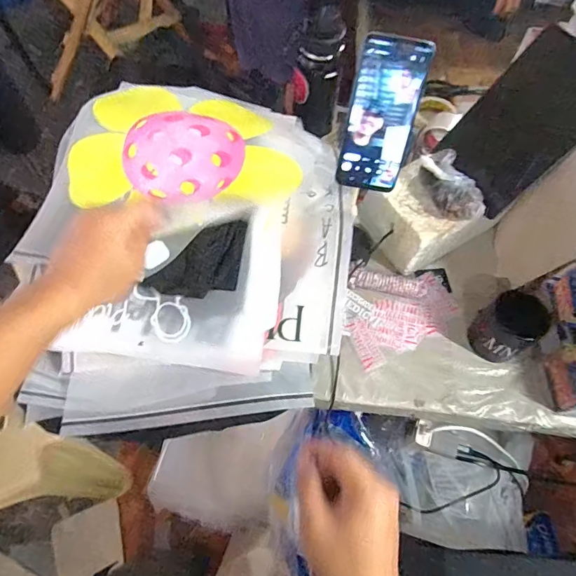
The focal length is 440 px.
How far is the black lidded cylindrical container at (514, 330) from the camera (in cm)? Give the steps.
Opposite edges: (475, 354), (541, 300)
Real size across the view ~ 12.9 cm
Apparent size = sqrt((541 - 475)**2 + (354 - 300)**2) = 85 px
Distance = focal length * real size / apparent size = 440 * 12.9 / 85 = 66.8 cm
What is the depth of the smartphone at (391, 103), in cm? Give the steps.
Opposite edges: (402, 36), (364, 189)
Real size across the view ~ 18.3 cm
Apparent size = sqrt((402 - 364)**2 + (189 - 36)**2) = 158 px
Distance = focal length * real size / apparent size = 440 * 18.3 / 158 = 51.0 cm
